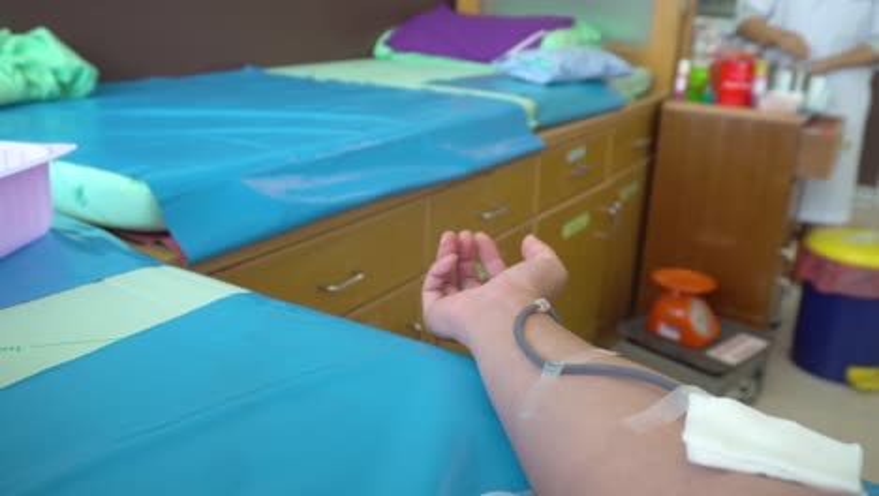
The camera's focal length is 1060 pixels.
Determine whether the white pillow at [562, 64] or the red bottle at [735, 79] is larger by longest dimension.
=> white pillow
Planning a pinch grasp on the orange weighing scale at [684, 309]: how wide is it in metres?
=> 0.21
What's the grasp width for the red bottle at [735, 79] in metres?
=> 0.11
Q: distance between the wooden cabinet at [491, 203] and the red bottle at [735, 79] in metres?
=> 1.08
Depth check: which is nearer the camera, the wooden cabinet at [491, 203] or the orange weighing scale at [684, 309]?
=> wooden cabinet
